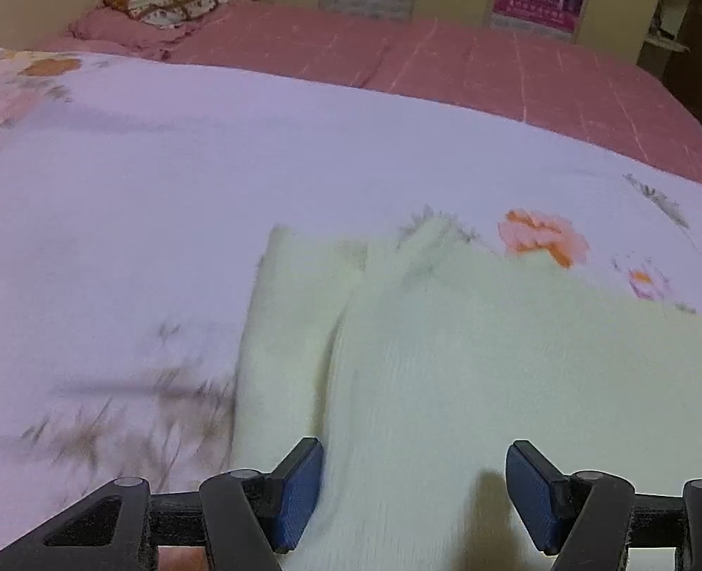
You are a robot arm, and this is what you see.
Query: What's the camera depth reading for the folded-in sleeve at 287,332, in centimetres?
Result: 21.1 centimetres
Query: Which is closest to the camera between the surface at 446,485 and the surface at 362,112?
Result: The surface at 446,485
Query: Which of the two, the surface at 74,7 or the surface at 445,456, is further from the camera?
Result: The surface at 74,7
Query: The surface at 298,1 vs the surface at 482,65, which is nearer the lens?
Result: The surface at 482,65
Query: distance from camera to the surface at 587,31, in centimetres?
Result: 209.1 centimetres
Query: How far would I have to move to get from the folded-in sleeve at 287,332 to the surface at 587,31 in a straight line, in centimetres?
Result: 251.0 centimetres
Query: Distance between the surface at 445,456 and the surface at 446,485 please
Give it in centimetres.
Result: 1.2 centimetres
